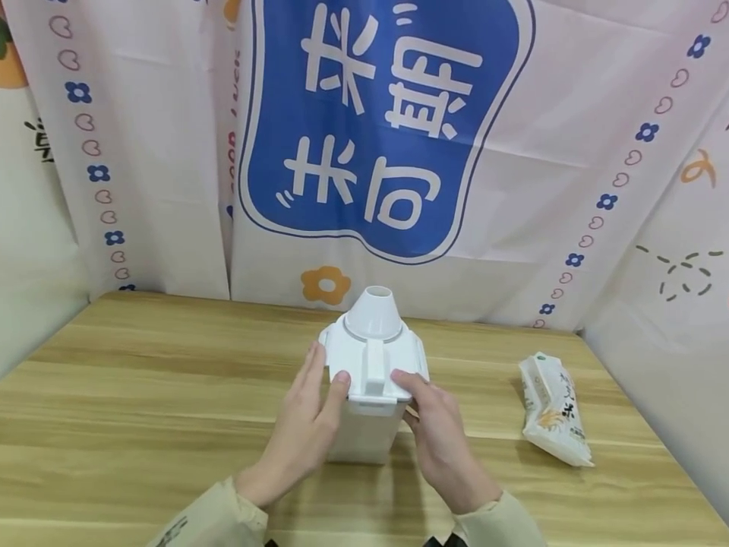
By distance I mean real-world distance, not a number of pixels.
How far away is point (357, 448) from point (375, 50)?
23.06 inches

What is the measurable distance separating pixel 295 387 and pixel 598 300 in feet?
2.312

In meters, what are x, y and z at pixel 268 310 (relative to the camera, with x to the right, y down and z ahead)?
(-0.194, 0.084, 0.750)

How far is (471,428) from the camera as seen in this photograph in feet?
1.798

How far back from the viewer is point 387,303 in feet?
1.568

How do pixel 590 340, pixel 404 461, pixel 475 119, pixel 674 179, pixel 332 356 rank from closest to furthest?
pixel 332 356
pixel 404 461
pixel 475 119
pixel 674 179
pixel 590 340

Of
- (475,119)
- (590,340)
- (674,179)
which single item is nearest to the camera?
(475,119)

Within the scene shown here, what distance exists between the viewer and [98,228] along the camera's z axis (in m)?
0.678

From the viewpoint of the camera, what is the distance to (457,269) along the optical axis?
730mm

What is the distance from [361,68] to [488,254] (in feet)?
1.365

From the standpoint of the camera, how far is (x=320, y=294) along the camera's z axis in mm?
747

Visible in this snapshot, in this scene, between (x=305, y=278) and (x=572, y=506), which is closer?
(x=572, y=506)

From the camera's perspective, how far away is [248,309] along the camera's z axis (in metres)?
0.741

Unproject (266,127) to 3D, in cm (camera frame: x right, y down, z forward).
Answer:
(-14.8, -24.5, 55.8)

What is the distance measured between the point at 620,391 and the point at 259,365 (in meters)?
0.650

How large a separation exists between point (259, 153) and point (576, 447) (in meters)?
0.665

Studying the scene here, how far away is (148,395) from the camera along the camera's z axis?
531 millimetres

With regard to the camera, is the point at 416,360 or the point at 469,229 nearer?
the point at 416,360

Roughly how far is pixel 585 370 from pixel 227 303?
723 mm

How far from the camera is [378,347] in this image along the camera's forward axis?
42.3 cm

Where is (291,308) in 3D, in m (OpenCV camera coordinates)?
(-0.154, 0.082, 0.774)

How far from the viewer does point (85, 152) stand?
24.08 inches
